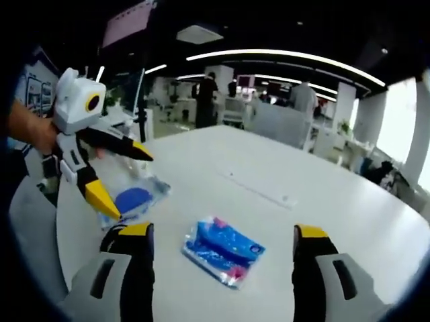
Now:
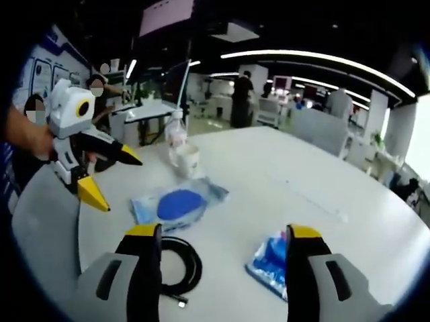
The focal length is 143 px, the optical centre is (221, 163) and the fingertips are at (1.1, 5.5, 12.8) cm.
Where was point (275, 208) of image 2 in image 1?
[215, 198]
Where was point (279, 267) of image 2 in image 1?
[212, 251]
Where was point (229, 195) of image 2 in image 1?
[171, 189]
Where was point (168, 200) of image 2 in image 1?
[123, 197]
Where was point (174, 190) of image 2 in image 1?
[128, 188]
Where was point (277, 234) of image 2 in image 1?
[208, 220]
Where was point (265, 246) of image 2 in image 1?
[196, 230]
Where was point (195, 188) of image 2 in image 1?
[144, 185]
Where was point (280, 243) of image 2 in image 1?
[213, 228]
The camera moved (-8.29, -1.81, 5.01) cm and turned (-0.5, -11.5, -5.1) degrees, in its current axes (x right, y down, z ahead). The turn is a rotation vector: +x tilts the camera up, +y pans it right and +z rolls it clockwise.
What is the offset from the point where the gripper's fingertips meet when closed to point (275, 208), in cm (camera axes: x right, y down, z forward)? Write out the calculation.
Same point in image 1: (215, 198)
Lens distortion: too large to triangulate
Estimated depth: about 32.5 cm
Right of the camera: about 13.5 cm
Down from the camera: about 11.2 cm
Offset = (right, down, depth) - fingertips = (13.5, 11.2, 32.5) - (1.1, 5.5, 12.8) = (12.4, 5.7, 19.7) cm
Would closing now pinch that exact spot? no
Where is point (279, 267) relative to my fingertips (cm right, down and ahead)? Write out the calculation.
Same point in image 1: (212, 251)
Lens distortion: too large to triangulate
Estimated depth: about 17.7 cm
Right of the camera: about 9.6 cm
Down from the camera: about 17.6 cm
Offset = (right, down, depth) - fingertips = (9.6, 17.6, 17.7) - (1.1, 5.5, 12.8) = (8.5, 12.1, 4.9) cm
Would closing now pinch that exact spot? no
